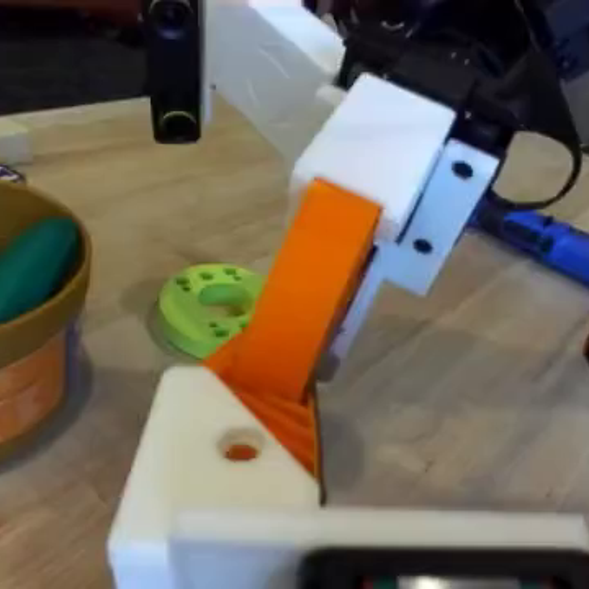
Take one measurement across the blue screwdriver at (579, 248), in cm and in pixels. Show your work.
Physical size ≈ 4.3 cm
Edges: (566, 275), (587, 234)
Apparent size = √((587 - 566)² + (275 - 234)²) = 46 px
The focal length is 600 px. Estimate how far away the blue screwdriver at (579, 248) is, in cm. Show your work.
Distance = focal length × physical size / apparent size = 600 × 4.3 / 46 = 56.1 cm
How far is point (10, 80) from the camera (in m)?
2.618
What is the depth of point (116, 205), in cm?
52.8
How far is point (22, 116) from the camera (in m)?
0.622
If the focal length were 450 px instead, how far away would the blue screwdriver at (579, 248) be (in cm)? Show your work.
Distance = focal length × physical size / apparent size = 450 × 4.3 / 46 = 42.1 cm
